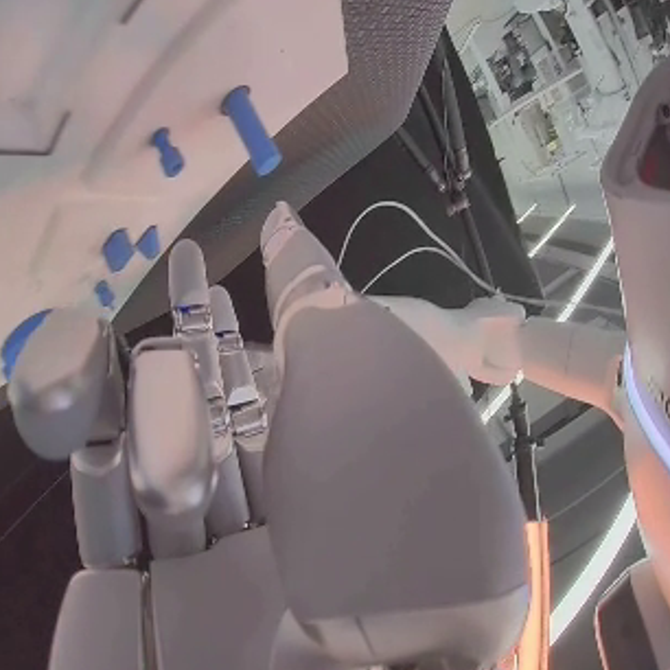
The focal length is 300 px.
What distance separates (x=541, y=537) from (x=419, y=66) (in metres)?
0.701

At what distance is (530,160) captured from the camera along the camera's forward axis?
2953mm

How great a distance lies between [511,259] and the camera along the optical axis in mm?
1316

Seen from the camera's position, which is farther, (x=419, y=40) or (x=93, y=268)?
(x=419, y=40)

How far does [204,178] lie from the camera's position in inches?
8.56

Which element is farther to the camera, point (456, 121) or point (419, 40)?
point (456, 121)

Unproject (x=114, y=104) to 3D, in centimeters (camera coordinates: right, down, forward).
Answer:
(-9.1, -8.1, 8.8)

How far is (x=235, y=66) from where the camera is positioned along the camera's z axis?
0.130 meters

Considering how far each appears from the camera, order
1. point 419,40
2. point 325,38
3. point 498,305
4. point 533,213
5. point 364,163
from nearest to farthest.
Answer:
point 325,38 → point 419,40 → point 498,305 → point 364,163 → point 533,213

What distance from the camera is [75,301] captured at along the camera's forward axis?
0.197m

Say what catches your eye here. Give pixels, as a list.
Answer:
- task board (51, 152)

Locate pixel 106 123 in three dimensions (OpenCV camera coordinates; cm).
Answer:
(-9.9, -7.7, 9.3)

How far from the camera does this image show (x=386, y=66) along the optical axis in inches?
10.29

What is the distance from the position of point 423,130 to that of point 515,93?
3.122 meters

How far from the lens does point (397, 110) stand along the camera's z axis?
0.429 metres

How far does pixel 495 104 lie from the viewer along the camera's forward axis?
2667mm

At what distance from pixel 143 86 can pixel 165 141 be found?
3.5cm

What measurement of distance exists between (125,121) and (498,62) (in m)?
3.803
